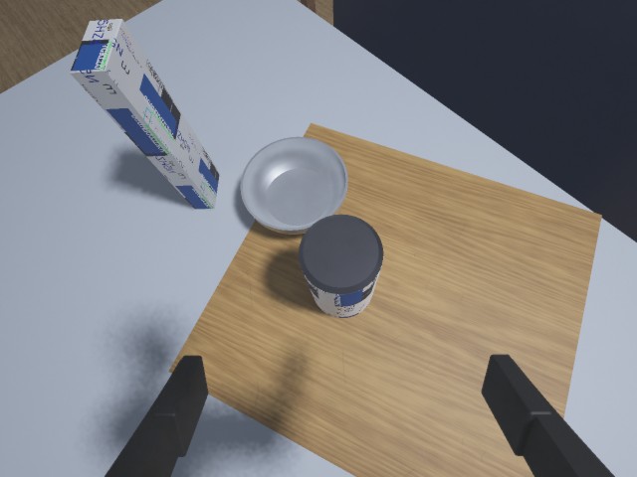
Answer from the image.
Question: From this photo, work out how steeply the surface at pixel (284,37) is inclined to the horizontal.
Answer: Approx. 0°.

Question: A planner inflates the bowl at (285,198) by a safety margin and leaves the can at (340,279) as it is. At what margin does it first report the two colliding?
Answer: Approx. 0.031 meters.

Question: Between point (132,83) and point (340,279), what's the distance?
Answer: Approx. 0.221 meters.

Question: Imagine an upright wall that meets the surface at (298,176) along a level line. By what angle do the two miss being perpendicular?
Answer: Approx. 0°.

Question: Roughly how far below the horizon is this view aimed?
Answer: Approx. 67°.

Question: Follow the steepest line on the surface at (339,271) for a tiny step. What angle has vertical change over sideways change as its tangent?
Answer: Approx. 0°.

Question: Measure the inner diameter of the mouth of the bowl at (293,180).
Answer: Approx. 0.117 meters.

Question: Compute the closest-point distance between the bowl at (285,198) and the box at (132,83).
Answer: Approx. 0.045 meters.

